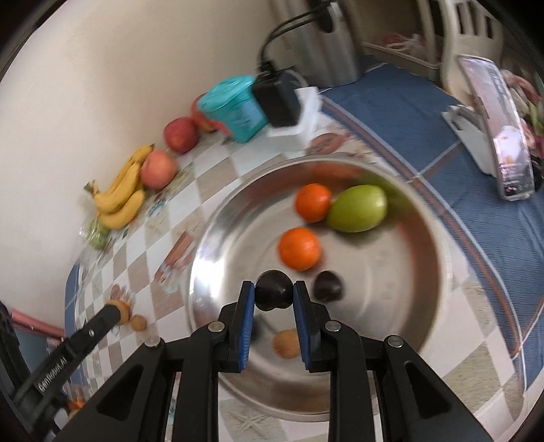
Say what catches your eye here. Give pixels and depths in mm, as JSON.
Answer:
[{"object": "dark fruit", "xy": [273, 293], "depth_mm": 117}]

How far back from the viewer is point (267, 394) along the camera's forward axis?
0.134m

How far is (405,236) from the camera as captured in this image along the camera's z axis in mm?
150

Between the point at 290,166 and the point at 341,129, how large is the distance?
10.3cm

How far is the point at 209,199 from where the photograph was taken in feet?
0.913

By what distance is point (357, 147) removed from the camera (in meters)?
0.213

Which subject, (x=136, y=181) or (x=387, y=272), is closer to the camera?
(x=387, y=272)

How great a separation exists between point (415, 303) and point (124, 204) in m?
0.487

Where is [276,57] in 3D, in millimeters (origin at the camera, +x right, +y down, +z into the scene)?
(12, -393, 341)

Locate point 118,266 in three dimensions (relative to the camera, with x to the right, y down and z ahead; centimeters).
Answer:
(-30.4, 6.4, 33.3)

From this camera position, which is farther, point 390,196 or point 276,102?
point 276,102

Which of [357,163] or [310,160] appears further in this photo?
[310,160]

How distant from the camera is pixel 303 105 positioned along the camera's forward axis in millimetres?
234

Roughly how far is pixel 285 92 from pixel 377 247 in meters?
0.182

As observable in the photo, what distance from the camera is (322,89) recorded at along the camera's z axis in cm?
28.5

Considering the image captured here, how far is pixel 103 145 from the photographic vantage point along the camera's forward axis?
339 mm

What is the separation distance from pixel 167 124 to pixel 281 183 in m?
0.355

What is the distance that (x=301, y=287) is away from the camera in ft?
0.368
